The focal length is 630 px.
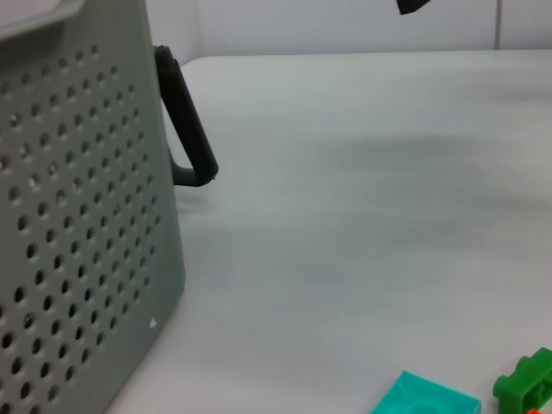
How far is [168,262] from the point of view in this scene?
0.302m

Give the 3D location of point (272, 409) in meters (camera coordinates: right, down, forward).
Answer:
(-0.001, 0.081, 0.254)

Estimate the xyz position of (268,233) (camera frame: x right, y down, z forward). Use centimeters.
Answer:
(-0.4, 1.6, 38.7)

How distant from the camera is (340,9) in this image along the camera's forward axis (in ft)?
2.564

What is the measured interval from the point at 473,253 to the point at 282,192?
5.64 inches

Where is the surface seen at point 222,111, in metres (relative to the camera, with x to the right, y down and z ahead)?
(-0.052, -0.094, 0.626)

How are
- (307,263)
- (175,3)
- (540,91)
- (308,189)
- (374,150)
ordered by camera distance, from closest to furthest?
(307,263) → (308,189) → (374,150) → (540,91) → (175,3)

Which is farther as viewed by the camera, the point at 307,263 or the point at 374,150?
the point at 374,150

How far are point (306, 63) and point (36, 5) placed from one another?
31.7cm

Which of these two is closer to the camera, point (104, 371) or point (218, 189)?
point (104, 371)

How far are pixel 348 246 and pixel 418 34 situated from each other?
0.479m

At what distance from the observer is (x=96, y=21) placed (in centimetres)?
23.2

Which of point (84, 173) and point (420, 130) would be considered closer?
point (84, 173)

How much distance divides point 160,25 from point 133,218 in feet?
1.815

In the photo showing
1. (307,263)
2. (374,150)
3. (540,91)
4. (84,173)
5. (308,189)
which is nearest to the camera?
(84,173)

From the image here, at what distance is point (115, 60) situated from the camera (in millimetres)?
247

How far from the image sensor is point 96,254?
0.240 m

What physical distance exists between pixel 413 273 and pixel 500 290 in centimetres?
4.3

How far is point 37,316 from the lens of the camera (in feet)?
0.686

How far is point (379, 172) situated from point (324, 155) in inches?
2.19

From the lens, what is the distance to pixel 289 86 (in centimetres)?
68.1

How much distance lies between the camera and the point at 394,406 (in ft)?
0.782

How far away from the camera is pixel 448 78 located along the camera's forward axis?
2.129ft
